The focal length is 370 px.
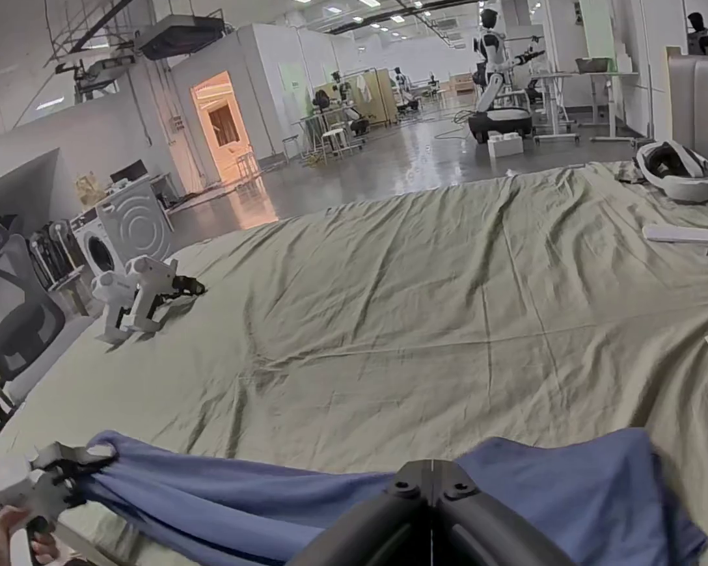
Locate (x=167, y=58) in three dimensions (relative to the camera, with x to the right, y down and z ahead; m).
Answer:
(-4.242, -4.799, 6.605)

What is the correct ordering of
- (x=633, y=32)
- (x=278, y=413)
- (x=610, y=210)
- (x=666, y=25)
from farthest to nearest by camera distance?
(x=633, y=32) > (x=666, y=25) > (x=610, y=210) > (x=278, y=413)

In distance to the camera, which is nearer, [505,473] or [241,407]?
[505,473]

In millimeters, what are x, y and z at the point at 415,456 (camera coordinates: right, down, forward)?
(58, 178, 349)

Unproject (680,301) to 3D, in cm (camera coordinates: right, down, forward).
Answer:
(45.5, 1.7, 38.1)

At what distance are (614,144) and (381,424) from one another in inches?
152.49

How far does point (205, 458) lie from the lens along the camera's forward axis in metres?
0.39

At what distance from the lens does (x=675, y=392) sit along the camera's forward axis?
0.28m

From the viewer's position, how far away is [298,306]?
0.71 meters

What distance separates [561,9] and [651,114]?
2.94m

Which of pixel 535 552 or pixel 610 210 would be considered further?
pixel 610 210

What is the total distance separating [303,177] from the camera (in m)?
5.18

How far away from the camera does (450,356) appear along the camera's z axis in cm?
46.0

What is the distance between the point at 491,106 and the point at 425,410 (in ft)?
13.98

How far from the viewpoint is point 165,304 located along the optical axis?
0.99 metres

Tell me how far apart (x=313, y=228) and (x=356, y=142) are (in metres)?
5.23

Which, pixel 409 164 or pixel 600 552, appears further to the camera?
pixel 409 164

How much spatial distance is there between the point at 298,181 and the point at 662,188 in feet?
15.65

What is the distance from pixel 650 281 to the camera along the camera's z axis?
0.44m

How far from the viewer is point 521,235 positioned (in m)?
0.68

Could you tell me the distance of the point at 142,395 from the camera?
0.63m

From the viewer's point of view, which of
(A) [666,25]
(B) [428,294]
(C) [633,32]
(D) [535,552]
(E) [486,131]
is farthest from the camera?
(E) [486,131]

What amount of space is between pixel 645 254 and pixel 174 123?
27.887 ft
